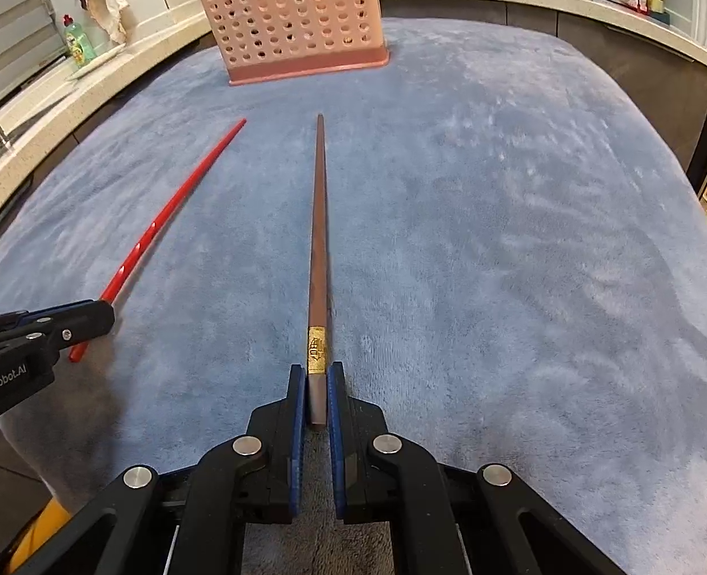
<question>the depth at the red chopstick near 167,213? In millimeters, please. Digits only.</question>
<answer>207</answer>
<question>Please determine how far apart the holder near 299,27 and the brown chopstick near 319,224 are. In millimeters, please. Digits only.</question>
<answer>253</answer>
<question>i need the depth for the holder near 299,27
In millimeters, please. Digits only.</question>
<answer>284</answer>
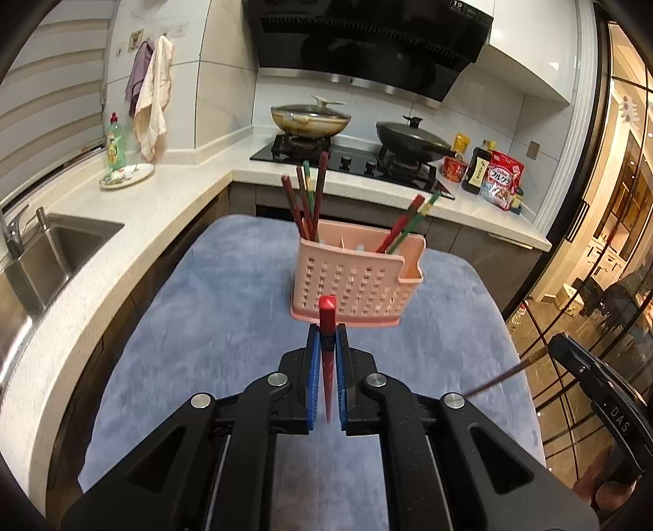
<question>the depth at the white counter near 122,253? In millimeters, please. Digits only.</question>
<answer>335</answer>
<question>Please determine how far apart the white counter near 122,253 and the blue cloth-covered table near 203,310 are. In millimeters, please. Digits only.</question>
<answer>192</answer>
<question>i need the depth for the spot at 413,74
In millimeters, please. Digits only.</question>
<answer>830</answer>
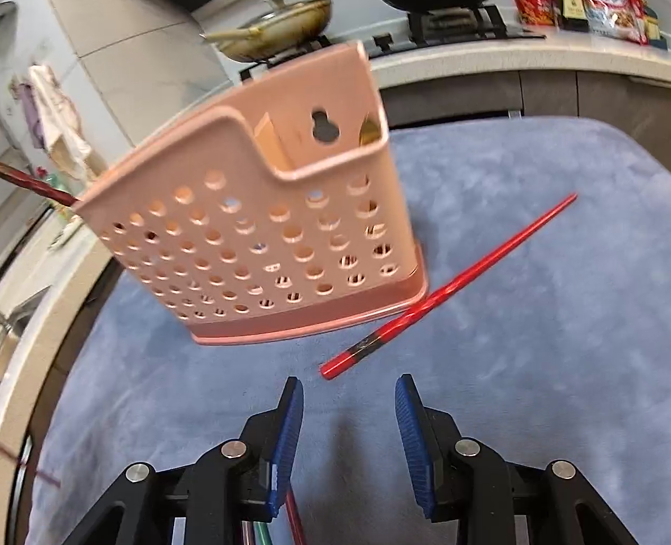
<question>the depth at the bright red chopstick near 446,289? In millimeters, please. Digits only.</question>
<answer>193</answer>
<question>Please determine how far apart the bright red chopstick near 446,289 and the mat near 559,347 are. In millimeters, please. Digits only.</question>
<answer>78</answer>
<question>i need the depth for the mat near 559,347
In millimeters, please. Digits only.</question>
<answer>142</answer>
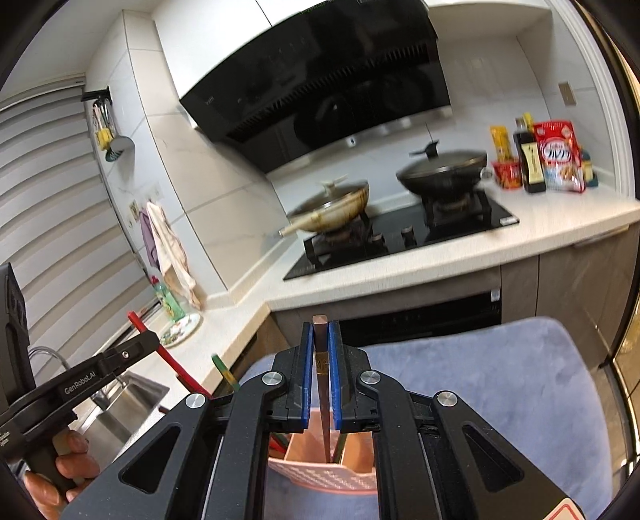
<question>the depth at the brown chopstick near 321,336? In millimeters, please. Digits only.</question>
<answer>111</answer>
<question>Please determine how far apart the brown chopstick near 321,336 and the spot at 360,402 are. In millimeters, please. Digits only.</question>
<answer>45</answer>
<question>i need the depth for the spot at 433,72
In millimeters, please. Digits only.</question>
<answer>599</answer>
